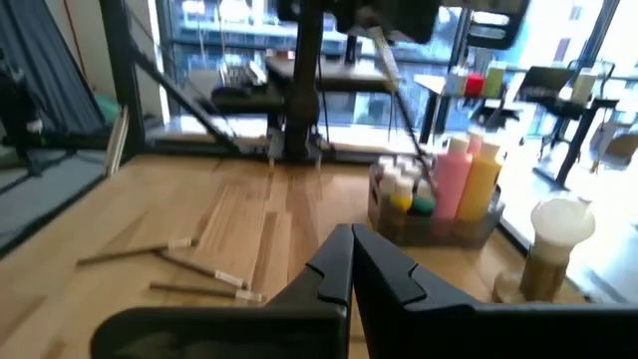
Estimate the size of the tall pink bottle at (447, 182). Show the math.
Real size: about 12.4 cm
Endpoints: (437, 217), (461, 138)
Size in the image = sqrt((461 - 437)^2 + (217 - 138)^2) = 83 px
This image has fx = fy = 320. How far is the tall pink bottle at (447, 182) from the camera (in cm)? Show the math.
Depth = focal length * real size / size in the image = 320 * 12.4 / 83 = 47.8 cm
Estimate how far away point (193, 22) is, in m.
3.283
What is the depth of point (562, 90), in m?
2.482
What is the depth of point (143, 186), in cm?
59.8
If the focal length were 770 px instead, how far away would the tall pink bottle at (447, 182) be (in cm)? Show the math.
Depth = focal length * real size / size in the image = 770 * 12.4 / 83 = 115.0 cm
